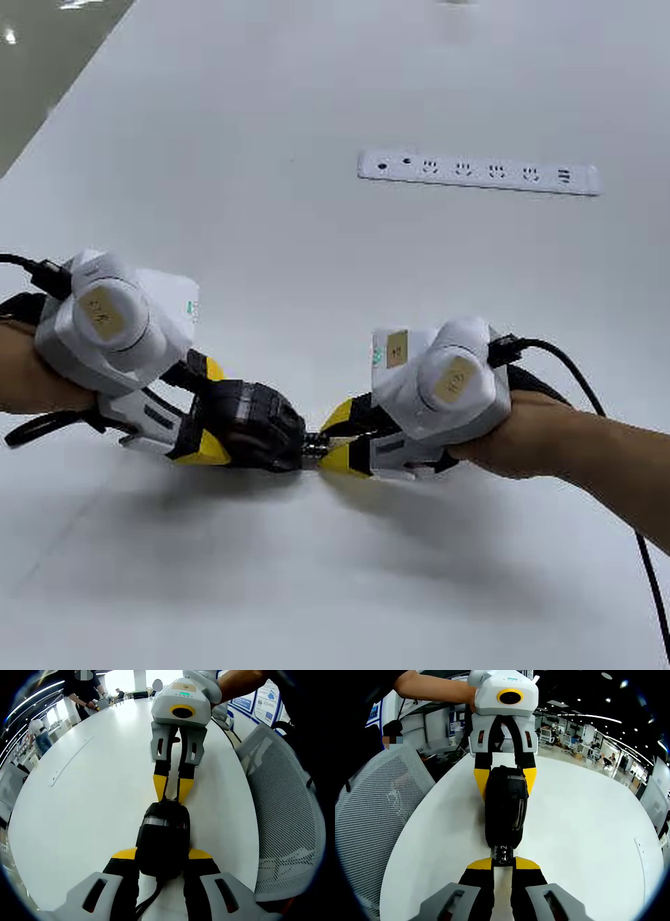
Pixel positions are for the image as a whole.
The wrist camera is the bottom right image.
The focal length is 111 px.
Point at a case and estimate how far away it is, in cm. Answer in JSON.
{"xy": [506, 803], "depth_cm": 10.5}
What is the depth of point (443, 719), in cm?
149.8
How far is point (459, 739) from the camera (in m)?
0.876
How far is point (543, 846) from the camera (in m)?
0.143
